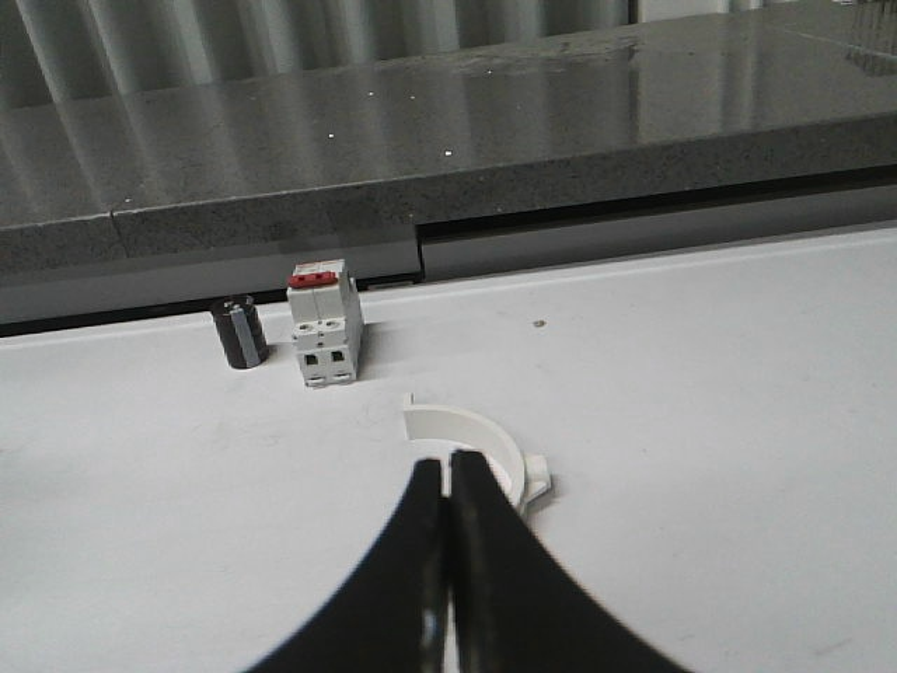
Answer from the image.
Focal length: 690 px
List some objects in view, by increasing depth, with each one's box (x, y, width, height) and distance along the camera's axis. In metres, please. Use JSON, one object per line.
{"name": "white curved plastic part", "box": [402, 394, 149, 118], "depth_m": 0.343}
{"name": "white circuit breaker", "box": [287, 259, 76, 128], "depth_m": 0.447}
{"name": "black cylinder", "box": [210, 294, 59, 75], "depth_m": 0.478}

